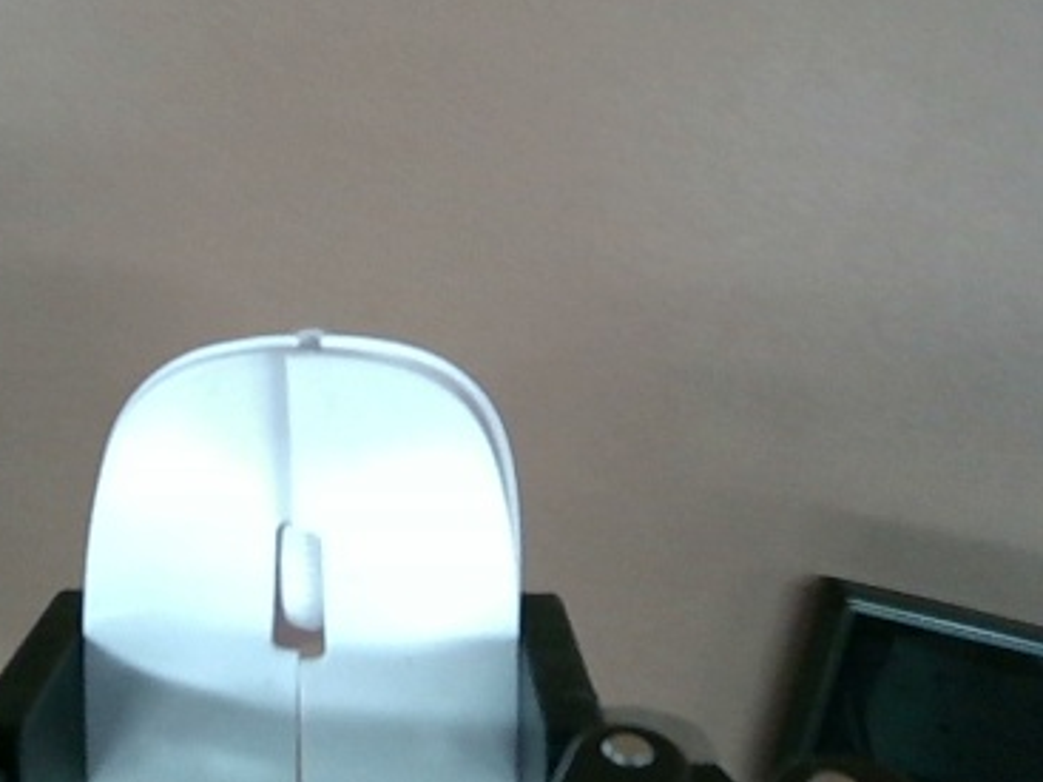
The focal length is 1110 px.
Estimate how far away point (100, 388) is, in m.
0.305
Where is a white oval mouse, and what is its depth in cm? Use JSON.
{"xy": [299, 584], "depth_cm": 14.2}
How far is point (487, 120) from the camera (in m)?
0.297
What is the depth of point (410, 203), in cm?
29.9
